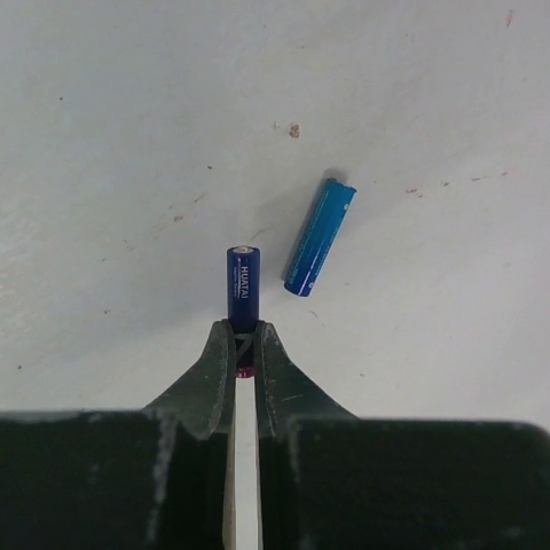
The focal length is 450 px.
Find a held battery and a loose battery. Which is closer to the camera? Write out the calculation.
Held battery: pixel (243, 285), depth ≈ 13.8 cm
Loose battery: pixel (320, 237), depth ≈ 15.9 cm
Depths: 13.8 < 15.9
Answer: held battery
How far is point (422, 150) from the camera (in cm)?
16.7
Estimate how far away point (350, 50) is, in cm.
14.1
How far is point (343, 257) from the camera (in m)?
0.178
